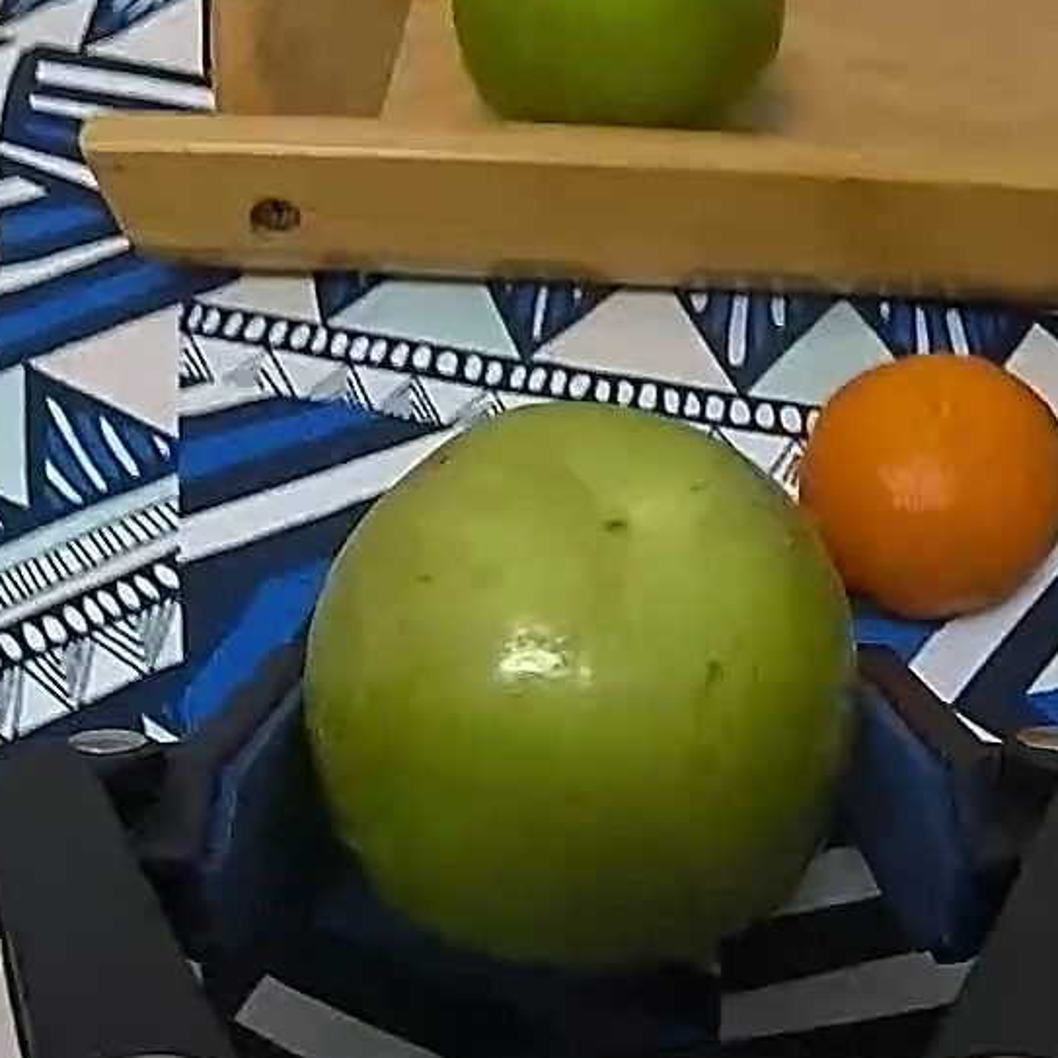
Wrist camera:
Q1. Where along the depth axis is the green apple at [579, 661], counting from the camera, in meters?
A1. About 0.113 meters.

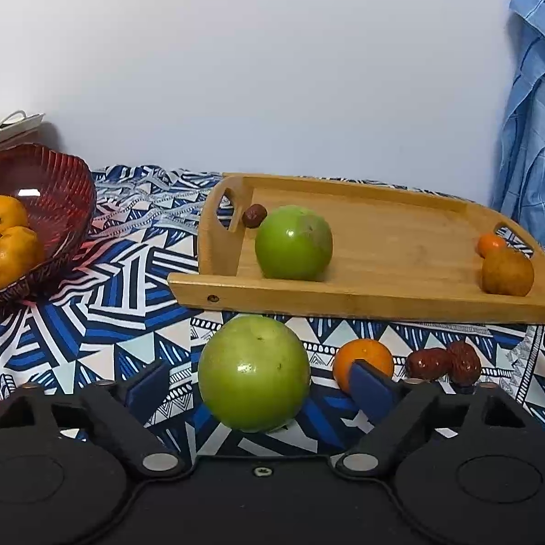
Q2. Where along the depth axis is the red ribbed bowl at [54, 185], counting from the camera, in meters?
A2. About 0.315 meters.

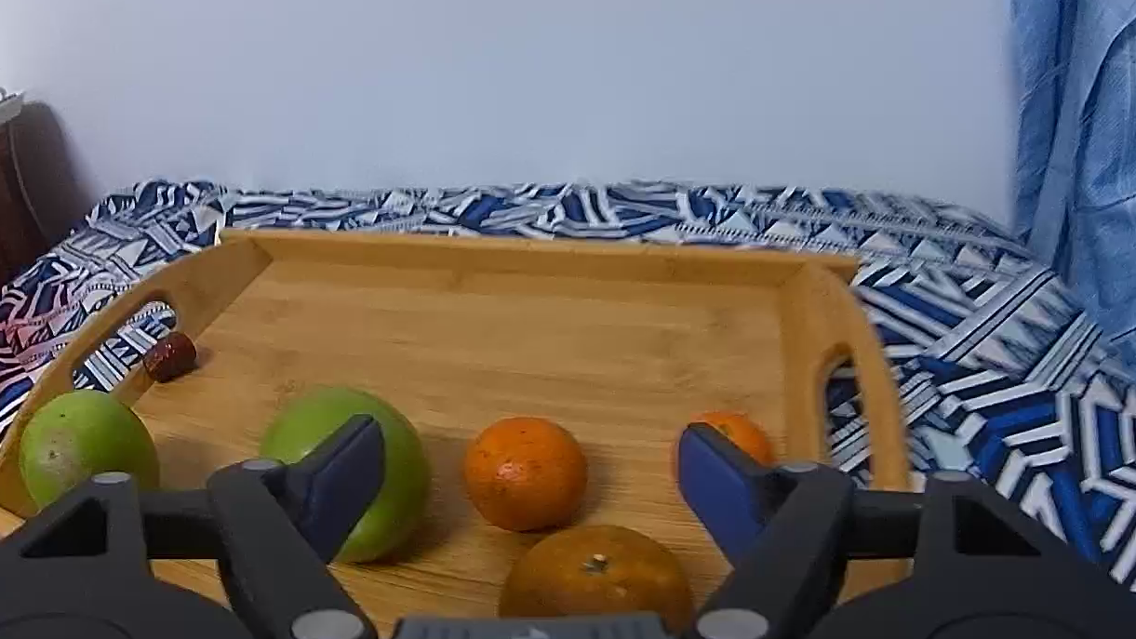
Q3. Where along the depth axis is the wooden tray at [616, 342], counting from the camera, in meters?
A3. About 0.313 meters.

